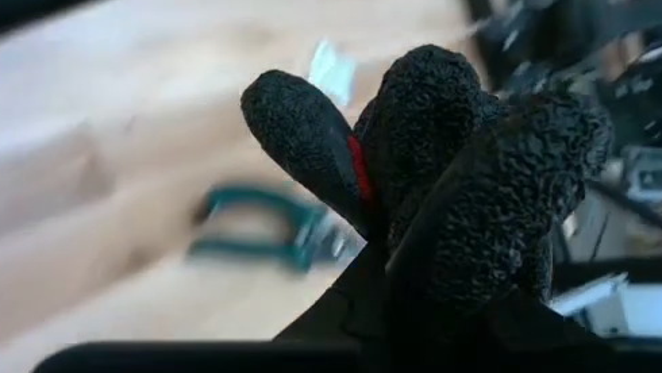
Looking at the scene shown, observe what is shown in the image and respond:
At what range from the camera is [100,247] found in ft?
0.819

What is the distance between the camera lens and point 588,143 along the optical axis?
0.061m

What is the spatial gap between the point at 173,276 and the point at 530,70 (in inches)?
22.29

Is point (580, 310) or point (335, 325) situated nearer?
point (335, 325)

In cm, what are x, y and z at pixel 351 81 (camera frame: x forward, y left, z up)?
(44.2, -2.2, 10.6)

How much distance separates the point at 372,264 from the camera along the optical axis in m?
0.084

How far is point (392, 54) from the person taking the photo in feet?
1.672

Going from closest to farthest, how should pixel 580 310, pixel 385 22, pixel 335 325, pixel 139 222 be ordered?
pixel 335 325
pixel 139 222
pixel 385 22
pixel 580 310

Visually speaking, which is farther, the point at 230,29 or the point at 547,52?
the point at 547,52

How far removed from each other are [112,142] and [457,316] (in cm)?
24.7

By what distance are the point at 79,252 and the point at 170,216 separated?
0.177 ft

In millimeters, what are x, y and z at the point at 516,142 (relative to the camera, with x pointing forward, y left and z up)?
(59, -26, 6)

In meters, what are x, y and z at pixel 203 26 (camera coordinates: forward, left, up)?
(0.326, 0.092, 0.117)

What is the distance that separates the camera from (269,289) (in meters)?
0.325

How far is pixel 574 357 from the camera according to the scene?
0.038 meters

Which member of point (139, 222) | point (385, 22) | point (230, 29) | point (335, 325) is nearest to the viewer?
point (335, 325)

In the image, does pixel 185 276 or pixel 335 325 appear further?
pixel 185 276

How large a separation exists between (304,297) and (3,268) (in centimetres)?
19.2

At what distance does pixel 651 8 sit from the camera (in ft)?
1.744

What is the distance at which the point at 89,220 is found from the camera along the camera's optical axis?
9.77 inches

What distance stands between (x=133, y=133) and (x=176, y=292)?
0.100m

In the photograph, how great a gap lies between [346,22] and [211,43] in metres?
0.178

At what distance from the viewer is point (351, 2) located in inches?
18.51
